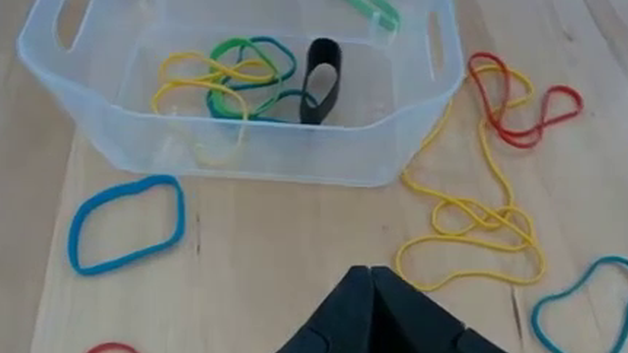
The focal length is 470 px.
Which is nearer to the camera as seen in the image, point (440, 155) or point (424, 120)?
point (424, 120)

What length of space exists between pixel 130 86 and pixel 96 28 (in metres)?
0.037

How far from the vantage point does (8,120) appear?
0.282 meters

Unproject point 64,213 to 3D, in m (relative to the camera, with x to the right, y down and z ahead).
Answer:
(-0.132, 0.020, 0.251)

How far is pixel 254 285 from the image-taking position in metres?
0.236

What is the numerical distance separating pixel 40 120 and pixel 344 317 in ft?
0.891

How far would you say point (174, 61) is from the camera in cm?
31.4

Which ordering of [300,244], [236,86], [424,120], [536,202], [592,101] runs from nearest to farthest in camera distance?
[424,120], [300,244], [536,202], [236,86], [592,101]

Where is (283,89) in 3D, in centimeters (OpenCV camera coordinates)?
(-1.9, -5.5, 30.5)

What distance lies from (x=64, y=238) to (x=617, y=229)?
1.005 feet

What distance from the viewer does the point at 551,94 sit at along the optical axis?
32.6 cm

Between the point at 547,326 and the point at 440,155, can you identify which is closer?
the point at 547,326

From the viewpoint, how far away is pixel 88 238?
0.244m

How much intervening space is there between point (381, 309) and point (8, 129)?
0.908 feet

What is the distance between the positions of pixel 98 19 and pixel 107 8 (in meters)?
0.016

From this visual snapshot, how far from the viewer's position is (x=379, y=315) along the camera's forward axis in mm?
83

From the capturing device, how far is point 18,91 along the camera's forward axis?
11.61 inches

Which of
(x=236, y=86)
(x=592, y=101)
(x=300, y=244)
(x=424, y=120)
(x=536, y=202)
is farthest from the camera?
(x=592, y=101)

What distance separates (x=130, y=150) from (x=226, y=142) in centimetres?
5.5

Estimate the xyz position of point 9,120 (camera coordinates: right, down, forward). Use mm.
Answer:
(-179, -33, 282)

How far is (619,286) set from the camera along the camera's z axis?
24.8 cm

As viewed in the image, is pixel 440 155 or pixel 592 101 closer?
pixel 440 155

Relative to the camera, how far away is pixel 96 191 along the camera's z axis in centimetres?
25.9
